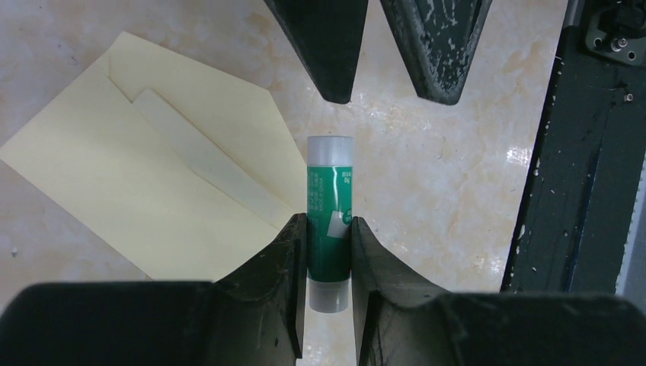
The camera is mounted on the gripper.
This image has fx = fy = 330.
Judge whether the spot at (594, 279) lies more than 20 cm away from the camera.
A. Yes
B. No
A. Yes
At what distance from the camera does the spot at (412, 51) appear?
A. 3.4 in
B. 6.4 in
A. 3.4 in
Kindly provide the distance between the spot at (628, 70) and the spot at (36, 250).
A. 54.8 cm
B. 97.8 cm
A. 54.8 cm
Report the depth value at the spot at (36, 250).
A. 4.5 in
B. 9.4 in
B. 9.4 in
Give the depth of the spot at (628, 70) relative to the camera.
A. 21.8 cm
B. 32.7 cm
B. 32.7 cm
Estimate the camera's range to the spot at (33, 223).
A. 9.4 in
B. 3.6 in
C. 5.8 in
A. 9.4 in
